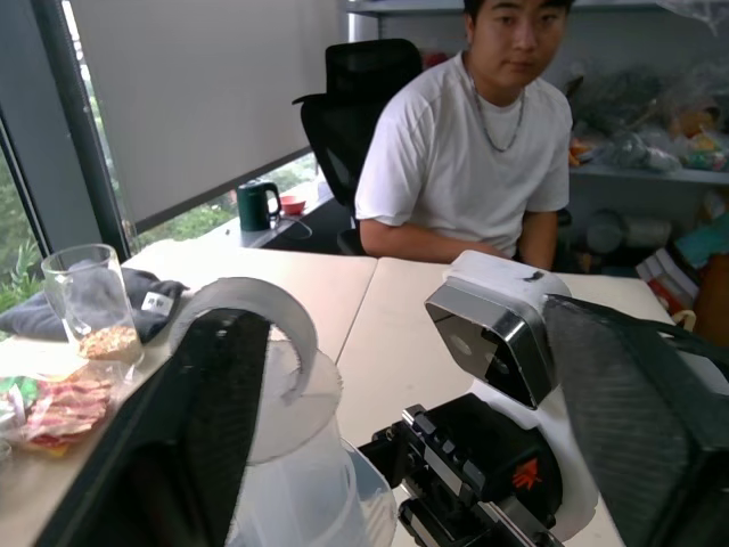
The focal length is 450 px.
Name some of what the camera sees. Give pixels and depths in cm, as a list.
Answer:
- person (478, 149): 89.1 cm

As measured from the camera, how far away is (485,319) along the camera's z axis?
13.6 cm

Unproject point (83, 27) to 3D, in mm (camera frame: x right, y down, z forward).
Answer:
(-531, -466, 833)

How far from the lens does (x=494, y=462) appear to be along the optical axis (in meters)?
0.15

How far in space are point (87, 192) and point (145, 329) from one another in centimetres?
67.3

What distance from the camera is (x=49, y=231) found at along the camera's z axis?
3.581 ft

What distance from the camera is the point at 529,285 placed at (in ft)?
0.44

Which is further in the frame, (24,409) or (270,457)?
(24,409)

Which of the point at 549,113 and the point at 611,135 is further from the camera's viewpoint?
the point at 611,135

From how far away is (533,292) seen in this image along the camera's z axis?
0.439 feet

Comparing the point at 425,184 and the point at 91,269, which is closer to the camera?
the point at 91,269

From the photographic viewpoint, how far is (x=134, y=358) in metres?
0.46

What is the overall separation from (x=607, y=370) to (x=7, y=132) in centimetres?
128.8

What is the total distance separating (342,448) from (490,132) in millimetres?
870

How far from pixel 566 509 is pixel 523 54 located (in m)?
0.78

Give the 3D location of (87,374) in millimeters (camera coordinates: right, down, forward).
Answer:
(-247, 87, 393)

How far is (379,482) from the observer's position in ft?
0.48

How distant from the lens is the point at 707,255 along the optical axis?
1.33m
